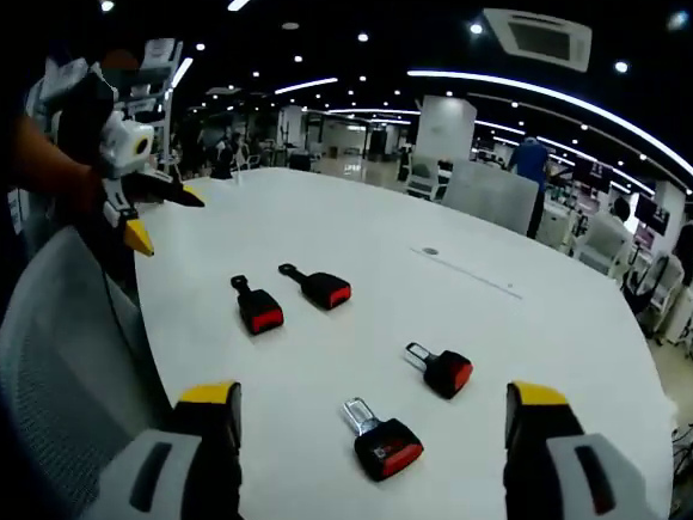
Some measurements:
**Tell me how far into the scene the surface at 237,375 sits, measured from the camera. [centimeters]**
25.2 cm

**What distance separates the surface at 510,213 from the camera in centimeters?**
92.1 cm

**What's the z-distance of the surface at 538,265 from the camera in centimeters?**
44.9 cm

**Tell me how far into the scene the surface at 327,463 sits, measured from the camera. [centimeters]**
16.0 cm

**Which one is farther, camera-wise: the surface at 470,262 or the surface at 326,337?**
the surface at 470,262

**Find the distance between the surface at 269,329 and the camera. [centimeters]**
32.2 cm

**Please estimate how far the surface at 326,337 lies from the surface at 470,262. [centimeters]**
34.2 cm

